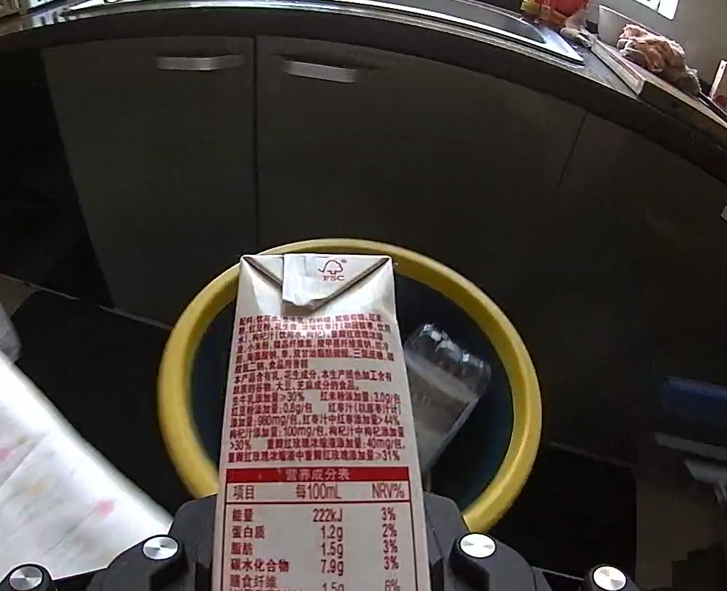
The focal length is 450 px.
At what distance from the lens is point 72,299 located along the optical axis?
3.429 feet

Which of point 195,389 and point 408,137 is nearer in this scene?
point 195,389

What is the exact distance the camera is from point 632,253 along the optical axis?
558mm

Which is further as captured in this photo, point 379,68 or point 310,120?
point 310,120

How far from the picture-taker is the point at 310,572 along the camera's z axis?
0.203 ft

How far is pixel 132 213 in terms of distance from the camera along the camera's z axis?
2.458 feet

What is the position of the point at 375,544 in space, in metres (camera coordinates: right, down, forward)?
(0.003, 0.041, 0.067)

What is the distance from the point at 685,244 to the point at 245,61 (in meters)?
0.637

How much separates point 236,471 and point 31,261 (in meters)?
1.218

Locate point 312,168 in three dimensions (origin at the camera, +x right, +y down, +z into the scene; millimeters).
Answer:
(-68, -178, 608)

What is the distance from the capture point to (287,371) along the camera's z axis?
8.9 centimetres

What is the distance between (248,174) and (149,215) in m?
0.239

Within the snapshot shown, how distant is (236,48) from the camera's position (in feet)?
1.650

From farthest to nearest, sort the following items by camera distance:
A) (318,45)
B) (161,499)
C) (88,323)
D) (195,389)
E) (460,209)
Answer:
1. (88,323)
2. (161,499)
3. (460,209)
4. (318,45)
5. (195,389)

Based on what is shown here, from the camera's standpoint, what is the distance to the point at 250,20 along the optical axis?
47.1 centimetres

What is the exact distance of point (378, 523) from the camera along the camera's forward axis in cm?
7.0

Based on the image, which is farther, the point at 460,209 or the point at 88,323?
the point at 88,323

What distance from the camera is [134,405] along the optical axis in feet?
2.883

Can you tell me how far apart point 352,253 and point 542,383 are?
60.1 centimetres

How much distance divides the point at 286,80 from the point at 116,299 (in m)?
0.713

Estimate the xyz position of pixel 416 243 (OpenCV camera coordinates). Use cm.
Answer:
(7.7, -7.6, 65.5)

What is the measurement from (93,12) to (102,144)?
239 mm

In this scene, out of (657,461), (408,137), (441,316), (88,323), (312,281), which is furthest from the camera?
(88,323)
